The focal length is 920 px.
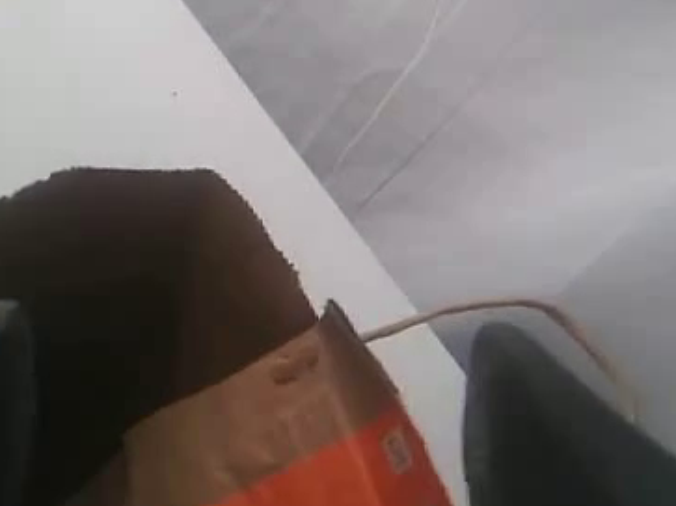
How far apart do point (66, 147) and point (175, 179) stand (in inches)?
13.82

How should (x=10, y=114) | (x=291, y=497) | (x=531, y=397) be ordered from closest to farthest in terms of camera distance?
(x=531, y=397) → (x=291, y=497) → (x=10, y=114)

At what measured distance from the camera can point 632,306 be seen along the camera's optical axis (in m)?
0.664

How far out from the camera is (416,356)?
0.669 m

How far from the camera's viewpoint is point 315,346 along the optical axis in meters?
0.245

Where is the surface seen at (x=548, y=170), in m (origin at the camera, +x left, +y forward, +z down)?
(-0.148, 0.665, -0.060)

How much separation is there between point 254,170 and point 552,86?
0.217 m

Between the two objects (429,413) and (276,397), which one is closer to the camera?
(276,397)

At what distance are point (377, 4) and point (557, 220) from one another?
0.212 meters

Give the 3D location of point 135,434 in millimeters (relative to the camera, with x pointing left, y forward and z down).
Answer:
(59, 270, 52)

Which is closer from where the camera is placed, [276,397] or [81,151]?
[276,397]

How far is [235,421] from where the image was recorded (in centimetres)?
25.3

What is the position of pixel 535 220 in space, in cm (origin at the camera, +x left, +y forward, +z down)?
(-14.3, 68.7, -2.5)

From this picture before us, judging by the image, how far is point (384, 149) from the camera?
2.471 ft

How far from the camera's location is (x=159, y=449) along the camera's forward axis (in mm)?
265

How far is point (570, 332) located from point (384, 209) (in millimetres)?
175

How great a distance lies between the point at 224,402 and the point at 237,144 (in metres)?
0.437

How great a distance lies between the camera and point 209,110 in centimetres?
68.1

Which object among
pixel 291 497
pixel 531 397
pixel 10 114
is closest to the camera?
pixel 531 397

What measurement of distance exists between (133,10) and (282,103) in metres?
0.165

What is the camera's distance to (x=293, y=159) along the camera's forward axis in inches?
27.60

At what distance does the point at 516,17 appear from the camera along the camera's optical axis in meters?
0.636

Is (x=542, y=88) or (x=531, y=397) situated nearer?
(x=531, y=397)
